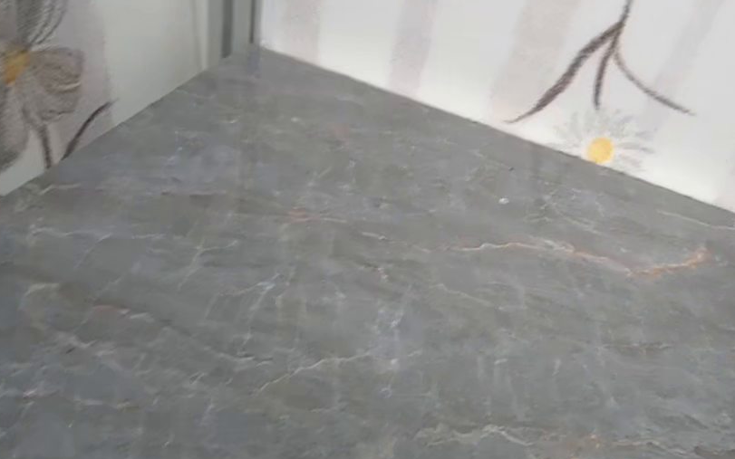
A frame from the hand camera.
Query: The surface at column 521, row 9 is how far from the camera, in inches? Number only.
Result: 17.9
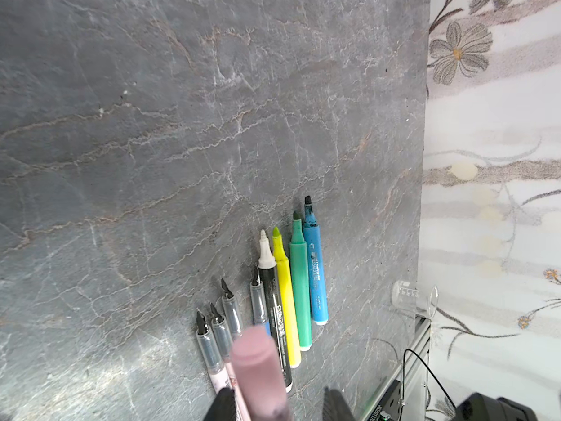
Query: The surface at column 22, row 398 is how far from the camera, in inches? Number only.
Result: 5.0
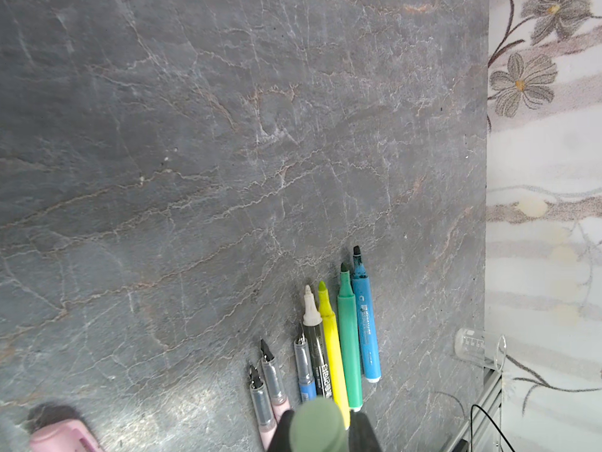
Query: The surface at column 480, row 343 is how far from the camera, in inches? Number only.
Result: 20.5
